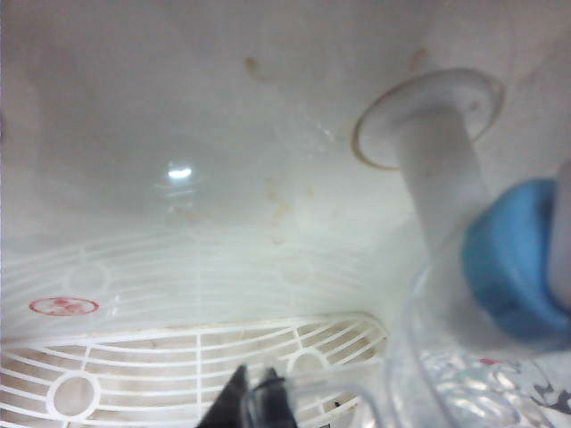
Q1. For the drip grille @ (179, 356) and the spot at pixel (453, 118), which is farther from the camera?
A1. That's the drip grille @ (179, 356).

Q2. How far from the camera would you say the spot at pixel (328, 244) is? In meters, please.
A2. The depth is 0.152 meters.

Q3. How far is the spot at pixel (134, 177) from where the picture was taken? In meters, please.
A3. The depth is 0.099 meters.

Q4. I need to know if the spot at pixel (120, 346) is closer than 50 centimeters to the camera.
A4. yes

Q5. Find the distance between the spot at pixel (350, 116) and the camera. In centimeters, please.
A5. 9.0 centimeters, roughly.

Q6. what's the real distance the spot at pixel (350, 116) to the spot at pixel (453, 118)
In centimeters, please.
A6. approx 2.5 centimeters

